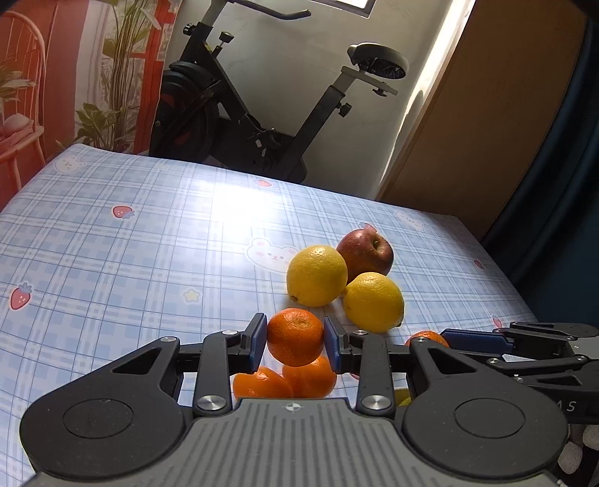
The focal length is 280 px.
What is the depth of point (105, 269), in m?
0.222
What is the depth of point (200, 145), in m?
1.034
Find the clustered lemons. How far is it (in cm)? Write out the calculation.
Pixel: (316, 275)
Endpoints: (316, 245), (316, 307)
Span in pixels = 307 − 245 = 62 px
Physical span ≈ 5.7 cm
Distance = focal length × physical span / span in pixels = 280 × 5.7 / 62 = 25.7 cm
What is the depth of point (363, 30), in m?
0.869
